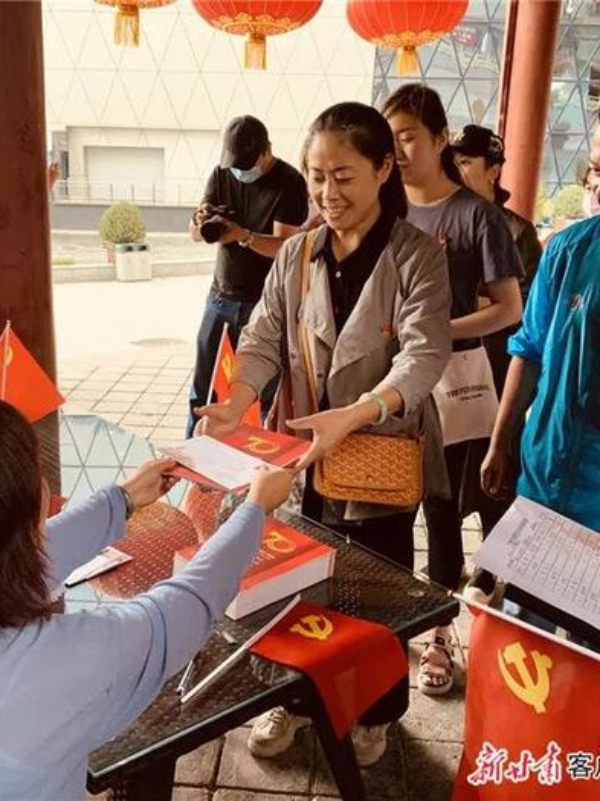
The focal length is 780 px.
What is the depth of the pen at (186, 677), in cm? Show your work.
Opposite edges: (194, 660), (179, 696)
Real span across the view ≈ 6.0 cm
Span in pixels = √((194 - 179)² + (696 - 660)²) = 39 px
Distance = focal length · real span / span in pixels = 780 · 6.0 / 39 = 120.0 cm
